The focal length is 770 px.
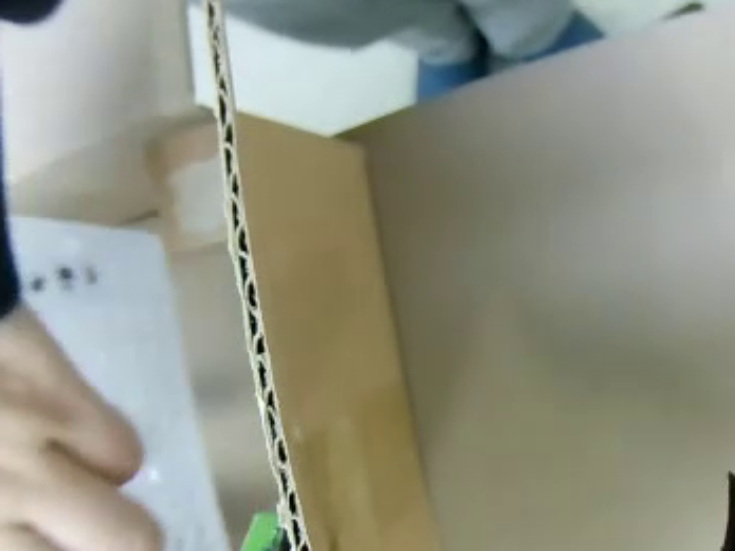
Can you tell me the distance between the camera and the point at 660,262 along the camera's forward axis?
239mm

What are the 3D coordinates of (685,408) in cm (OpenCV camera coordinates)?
(10.3, 4.3, 23.4)

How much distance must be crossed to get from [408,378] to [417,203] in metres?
0.065

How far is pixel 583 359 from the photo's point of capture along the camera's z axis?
25.1 centimetres

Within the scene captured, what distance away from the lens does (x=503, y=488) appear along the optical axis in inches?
10.40

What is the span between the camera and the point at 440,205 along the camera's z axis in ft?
0.912

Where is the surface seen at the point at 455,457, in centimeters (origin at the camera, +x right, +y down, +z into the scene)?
(3.1, 6.6, 27.4)

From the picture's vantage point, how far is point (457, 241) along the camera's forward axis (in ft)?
0.902

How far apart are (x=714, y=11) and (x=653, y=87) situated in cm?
3.4

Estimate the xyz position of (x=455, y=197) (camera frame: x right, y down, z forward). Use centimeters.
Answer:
(3.1, -2.8, 27.5)

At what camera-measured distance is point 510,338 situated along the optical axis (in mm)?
264

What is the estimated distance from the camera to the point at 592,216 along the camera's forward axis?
9.88 inches

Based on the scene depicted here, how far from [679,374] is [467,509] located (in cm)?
9.2

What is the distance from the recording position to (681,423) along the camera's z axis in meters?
0.234

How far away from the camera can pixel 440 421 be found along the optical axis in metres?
0.277

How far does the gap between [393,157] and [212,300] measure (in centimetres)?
9.5

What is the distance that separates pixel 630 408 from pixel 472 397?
0.188ft

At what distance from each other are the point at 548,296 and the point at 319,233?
0.266 feet
